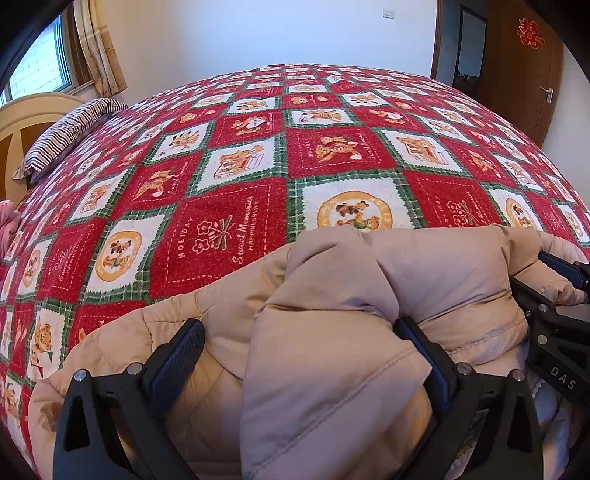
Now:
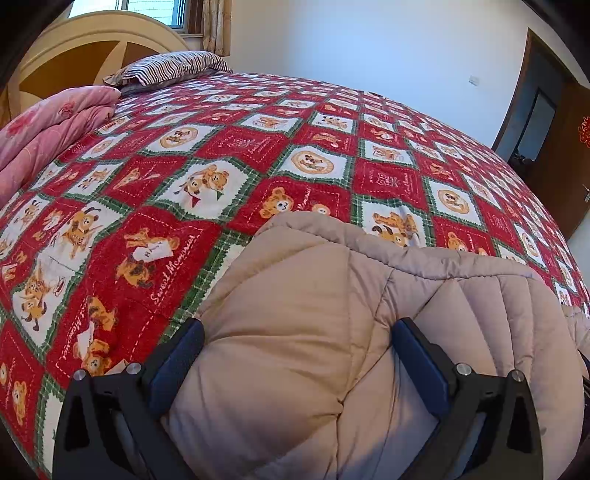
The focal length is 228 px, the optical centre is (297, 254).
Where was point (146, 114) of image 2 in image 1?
[32, 221]
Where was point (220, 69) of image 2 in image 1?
[113, 110]
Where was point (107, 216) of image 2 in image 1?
out of view
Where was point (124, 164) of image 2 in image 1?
[13, 316]
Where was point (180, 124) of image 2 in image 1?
[38, 240]
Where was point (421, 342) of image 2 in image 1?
on the gripper
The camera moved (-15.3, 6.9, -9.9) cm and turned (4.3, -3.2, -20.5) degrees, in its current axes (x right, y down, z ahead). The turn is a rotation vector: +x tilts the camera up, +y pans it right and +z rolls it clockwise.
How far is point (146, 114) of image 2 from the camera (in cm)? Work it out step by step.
In image 1: (32, 221)
Lens distortion: too large to triangulate
Depth ≈ 35.1 cm
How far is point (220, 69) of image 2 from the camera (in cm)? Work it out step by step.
In image 1: (113, 110)
Lens distortion: too large to triangulate
Depth ≈ 85.4 cm
